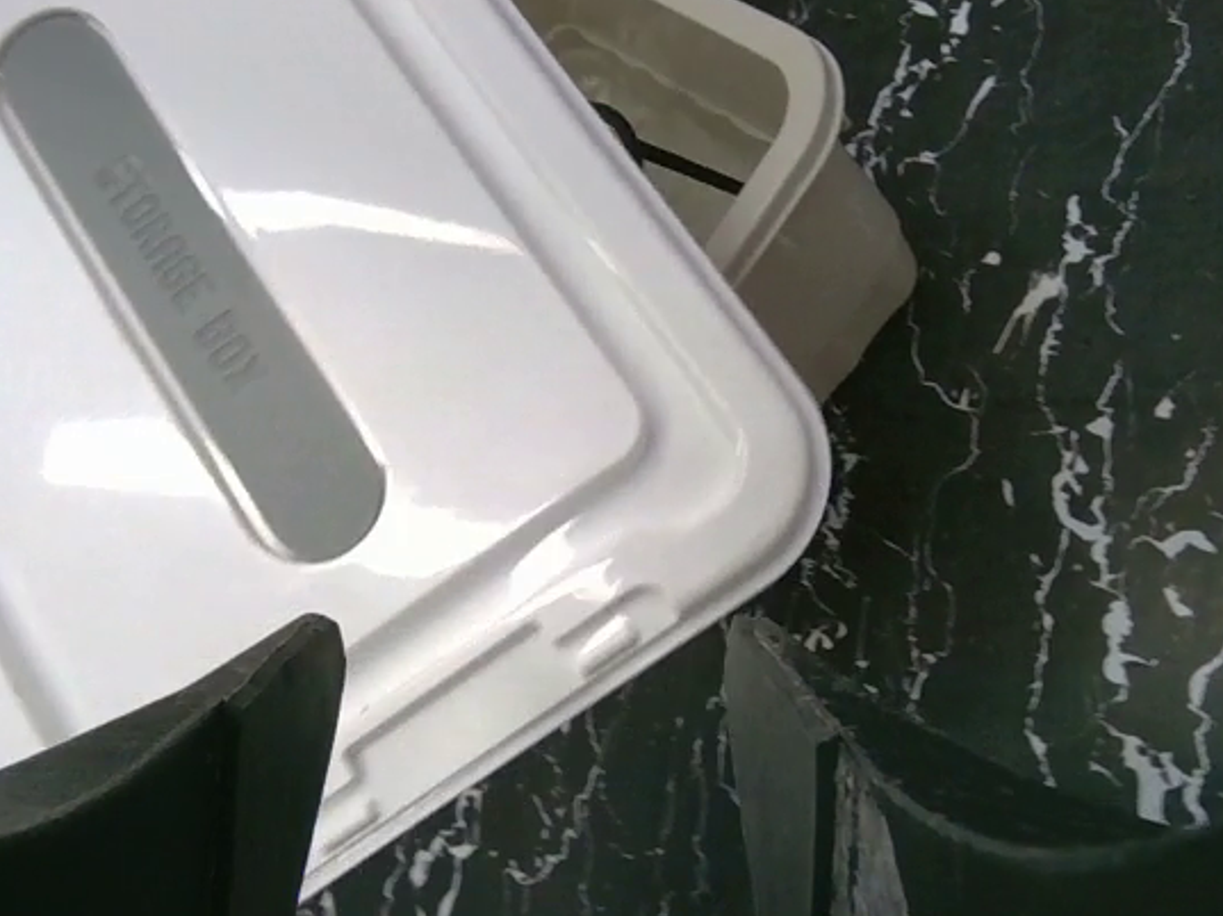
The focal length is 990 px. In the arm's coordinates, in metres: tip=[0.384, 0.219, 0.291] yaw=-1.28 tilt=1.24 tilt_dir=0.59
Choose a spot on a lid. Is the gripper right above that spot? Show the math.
Lid: at (226, 281)
Going straight down, the gripper lands at: (1055, 711)
Error right in the picture ≈ -0.107 m
Error up in the picture ≈ 0.099 m
Picture right, in the arm's axes = (cos(yaw), sin(yaw)) = (cos(-1.28), sin(-1.28)) = (0.287, -0.958)
Picture up, in the arm's axes = (-sin(yaw), cos(yaw)) = (0.958, 0.287)
Move = error right * picture right + error up * picture up = -0.107 * (0.287, -0.958) + 0.099 * (0.958, 0.287) = (0.064, 0.131) m
Target = tip + move = (0.384, 0.219) + (0.064, 0.131) = (0.448, 0.350) m
Length of the move = sqrt(0.064^2 + 0.131^2) = 0.146 m
Lined up (within 0.02 m)? 0.146 >= 0.02, so no
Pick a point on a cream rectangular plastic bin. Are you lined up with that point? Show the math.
Cream rectangular plastic bin: at (809, 258)
Going straight down, the gripper lands at: (1055, 711)
Error right in the picture ≈ -0.030 m
Error up in the picture ≈ 0.145 m
Picture right, in the arm's axes = (cos(yaw), sin(yaw)) = (cos(-1.28), sin(-1.28)) = (0.287, -0.958)
Picture up, in the arm's axes = (-sin(yaw), cos(yaw)) = (0.958, 0.287)
Move = error right * picture right + error up * picture up = -0.030 * (0.287, -0.958) + 0.145 * (0.958, 0.287) = (0.130, 0.070) m
Target = tip + move = (0.384, 0.219) + (0.130, 0.070) = (0.514, 0.289) m
Length of the move = sqrt(0.130^2 + 0.070^2) = 0.148 m
Lined up (within 0.02 m)? 0.148 >= 0.02, so no
